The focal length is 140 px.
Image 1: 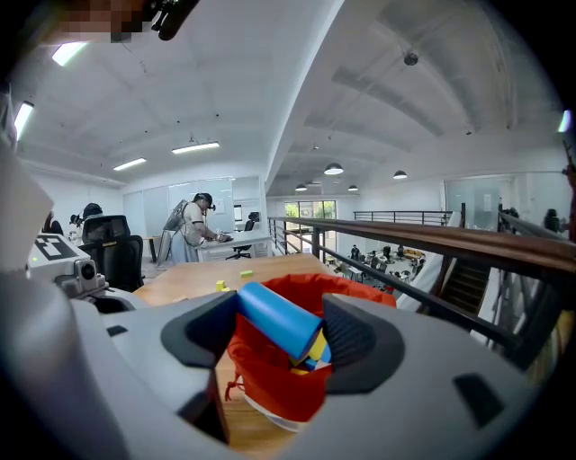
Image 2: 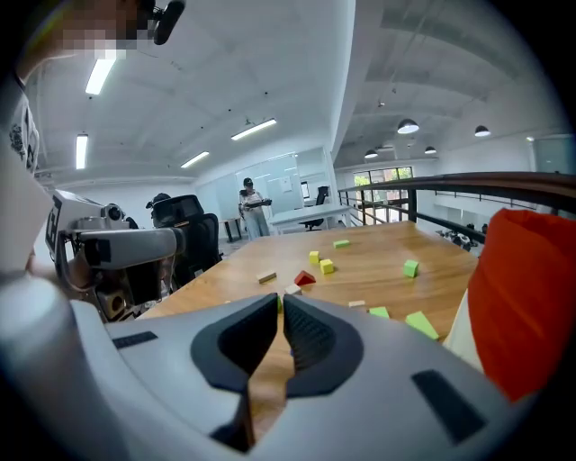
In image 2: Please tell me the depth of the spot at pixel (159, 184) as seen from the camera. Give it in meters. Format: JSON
{"value_m": 3.70}
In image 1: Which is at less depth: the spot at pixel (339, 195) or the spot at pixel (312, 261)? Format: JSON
{"value": "spot at pixel (312, 261)"}
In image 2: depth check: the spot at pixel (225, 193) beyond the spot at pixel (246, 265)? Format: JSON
{"value": true}
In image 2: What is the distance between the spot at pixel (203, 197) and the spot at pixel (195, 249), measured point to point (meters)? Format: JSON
{"value_m": 5.10}
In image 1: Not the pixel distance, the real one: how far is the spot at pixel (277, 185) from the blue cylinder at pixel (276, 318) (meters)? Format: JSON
{"value_m": 6.09}
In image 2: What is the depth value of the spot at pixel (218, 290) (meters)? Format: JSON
{"value_m": 0.39}
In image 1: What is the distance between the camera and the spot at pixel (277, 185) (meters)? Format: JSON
{"value_m": 5.83}
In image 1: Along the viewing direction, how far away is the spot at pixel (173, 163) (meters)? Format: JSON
{"value_m": 3.43}
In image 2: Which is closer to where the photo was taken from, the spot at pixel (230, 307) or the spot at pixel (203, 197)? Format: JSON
{"value": "spot at pixel (230, 307)"}
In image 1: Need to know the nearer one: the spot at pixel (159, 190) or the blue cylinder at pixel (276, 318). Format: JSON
{"value": "blue cylinder at pixel (276, 318)"}
